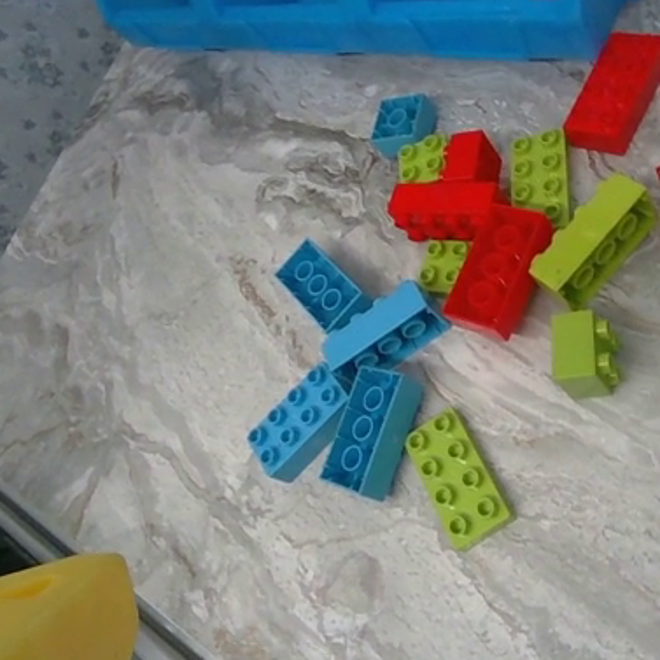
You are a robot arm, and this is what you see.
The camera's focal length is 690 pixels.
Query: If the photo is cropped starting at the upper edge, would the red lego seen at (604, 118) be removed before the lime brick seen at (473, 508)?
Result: yes
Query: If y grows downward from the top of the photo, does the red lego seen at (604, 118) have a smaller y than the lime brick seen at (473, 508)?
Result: yes
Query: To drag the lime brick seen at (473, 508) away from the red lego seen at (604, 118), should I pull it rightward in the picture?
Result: no
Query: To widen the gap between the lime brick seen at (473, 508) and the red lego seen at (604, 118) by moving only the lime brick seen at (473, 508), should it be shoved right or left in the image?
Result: left
